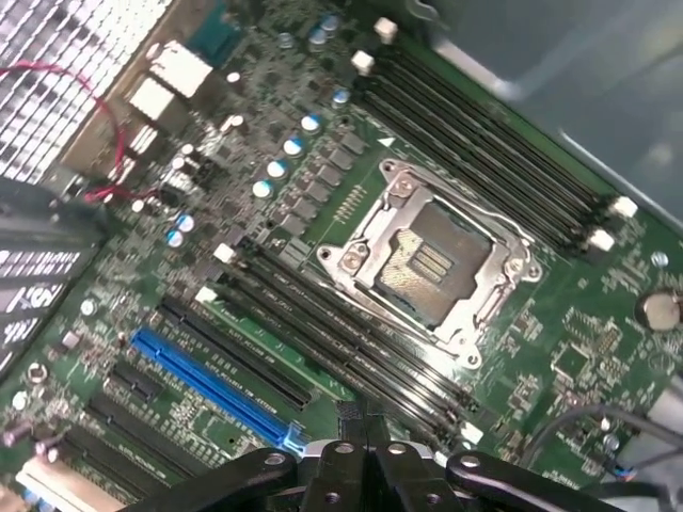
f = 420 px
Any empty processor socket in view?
Yes.
